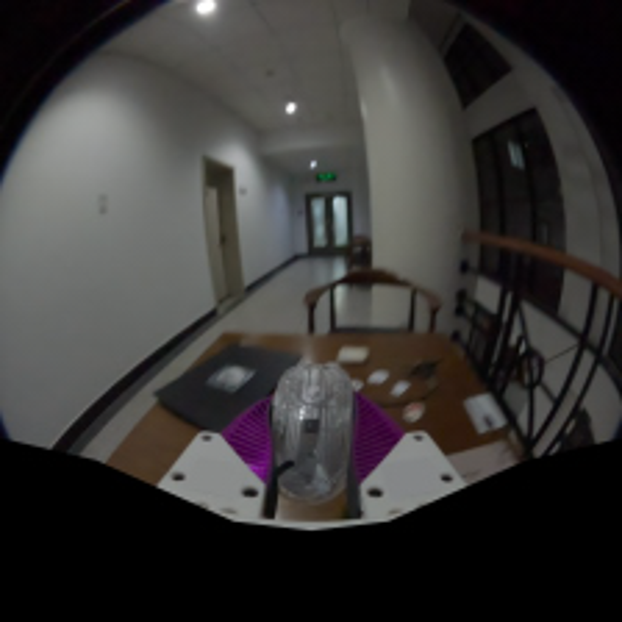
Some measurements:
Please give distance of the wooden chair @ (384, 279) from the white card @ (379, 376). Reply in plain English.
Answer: From the wooden chair @ (384, 279) to the white card @ (379, 376) it is 91.2 cm.
